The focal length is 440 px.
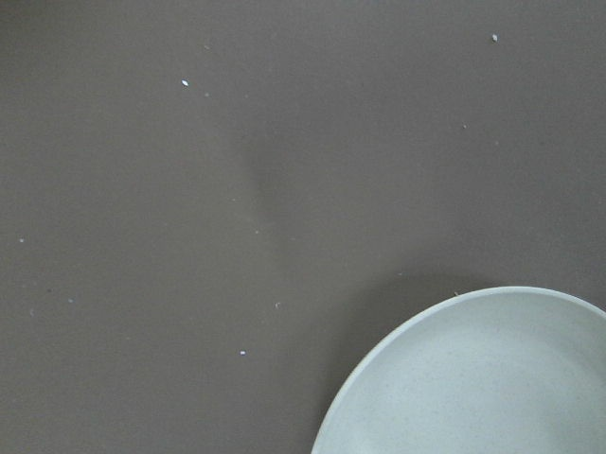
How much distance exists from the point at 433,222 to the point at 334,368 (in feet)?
0.313

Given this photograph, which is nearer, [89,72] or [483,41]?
[89,72]

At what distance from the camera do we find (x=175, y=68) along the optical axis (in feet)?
0.731

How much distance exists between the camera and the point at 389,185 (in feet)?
0.784

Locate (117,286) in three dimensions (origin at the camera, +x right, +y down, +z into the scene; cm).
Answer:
(-9.2, 2.8, 21.8)

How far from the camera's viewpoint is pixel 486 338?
0.758 feet

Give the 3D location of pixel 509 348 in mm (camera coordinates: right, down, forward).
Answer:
(109, 63, 233)

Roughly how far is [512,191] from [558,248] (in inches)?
1.71

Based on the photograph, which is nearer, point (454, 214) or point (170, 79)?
point (170, 79)

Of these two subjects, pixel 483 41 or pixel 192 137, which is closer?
pixel 192 137

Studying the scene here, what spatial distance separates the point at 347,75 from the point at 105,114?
0.126 metres

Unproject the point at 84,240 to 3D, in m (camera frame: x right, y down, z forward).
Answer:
(-0.107, 0.005, 0.216)

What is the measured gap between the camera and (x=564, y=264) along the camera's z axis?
0.255 m

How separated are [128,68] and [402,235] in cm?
16.6

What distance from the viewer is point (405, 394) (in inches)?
8.90

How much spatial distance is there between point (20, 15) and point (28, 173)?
7.7 cm

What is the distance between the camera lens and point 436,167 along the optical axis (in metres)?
0.243

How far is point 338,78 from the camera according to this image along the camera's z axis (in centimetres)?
23.5

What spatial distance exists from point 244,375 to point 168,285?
6.1 cm

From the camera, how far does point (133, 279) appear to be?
219 millimetres

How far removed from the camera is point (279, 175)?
0.756 feet
